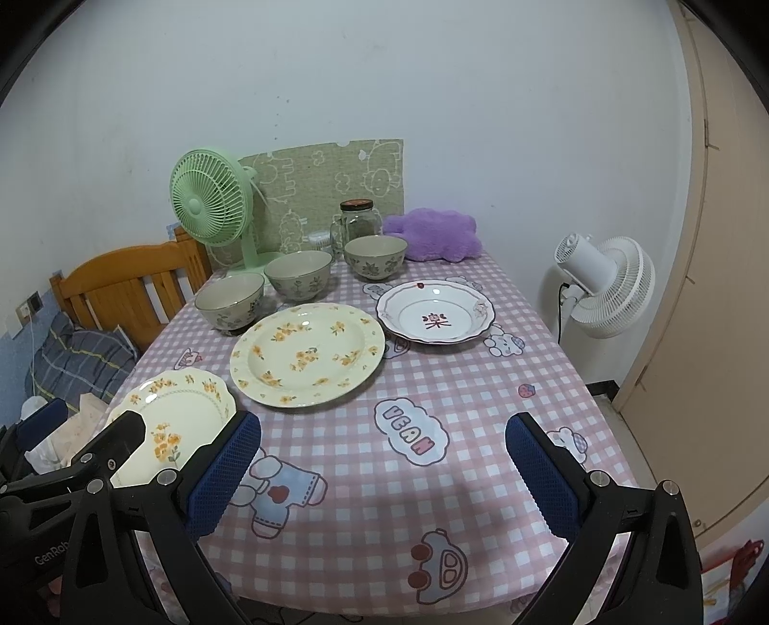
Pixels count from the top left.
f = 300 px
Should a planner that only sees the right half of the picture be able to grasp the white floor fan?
yes
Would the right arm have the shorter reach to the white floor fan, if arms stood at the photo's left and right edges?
yes
